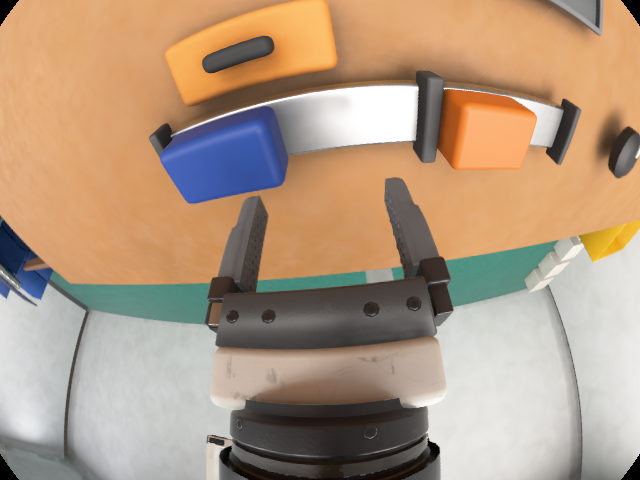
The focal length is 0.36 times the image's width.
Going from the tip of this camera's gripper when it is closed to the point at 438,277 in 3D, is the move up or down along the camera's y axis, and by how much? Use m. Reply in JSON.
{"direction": "down", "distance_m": 0.038}

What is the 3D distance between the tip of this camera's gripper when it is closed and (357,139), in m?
0.082

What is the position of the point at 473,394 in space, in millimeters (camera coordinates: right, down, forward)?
(1990, 2003, 2069)

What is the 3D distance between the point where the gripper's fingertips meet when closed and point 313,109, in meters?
0.080

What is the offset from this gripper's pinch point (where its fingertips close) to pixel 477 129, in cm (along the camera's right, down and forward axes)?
(10.3, -4.9, -1.1)

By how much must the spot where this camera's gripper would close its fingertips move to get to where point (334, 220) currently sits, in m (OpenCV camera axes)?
(0.017, 0.000, 0.163)

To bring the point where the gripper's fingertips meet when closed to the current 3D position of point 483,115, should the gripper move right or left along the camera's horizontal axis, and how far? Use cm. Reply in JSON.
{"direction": "right", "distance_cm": 10.4}

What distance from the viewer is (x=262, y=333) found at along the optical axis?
6.5 centimetres

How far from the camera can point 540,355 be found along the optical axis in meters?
2.021

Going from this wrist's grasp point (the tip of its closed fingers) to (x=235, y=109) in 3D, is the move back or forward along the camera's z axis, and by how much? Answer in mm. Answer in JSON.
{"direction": "forward", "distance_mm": 26}

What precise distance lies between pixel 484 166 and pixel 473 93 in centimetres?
5.6

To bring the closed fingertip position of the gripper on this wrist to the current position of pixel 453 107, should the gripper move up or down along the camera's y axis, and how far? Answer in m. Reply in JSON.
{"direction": "up", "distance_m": 0.065}

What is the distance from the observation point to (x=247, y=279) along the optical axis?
99 mm

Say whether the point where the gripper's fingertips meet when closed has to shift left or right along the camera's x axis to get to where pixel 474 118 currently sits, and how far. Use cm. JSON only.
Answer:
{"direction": "right", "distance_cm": 9.7}

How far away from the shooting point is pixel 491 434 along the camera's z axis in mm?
1626

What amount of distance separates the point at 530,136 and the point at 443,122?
7.4 cm

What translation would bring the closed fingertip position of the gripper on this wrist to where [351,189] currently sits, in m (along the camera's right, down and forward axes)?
(0.033, -0.032, 0.124)

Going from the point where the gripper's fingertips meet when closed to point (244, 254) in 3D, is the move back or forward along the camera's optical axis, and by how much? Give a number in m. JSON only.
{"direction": "back", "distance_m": 0.028}

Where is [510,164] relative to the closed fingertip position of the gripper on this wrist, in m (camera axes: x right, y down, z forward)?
(0.150, -0.036, 0.006)

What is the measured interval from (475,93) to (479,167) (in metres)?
0.057
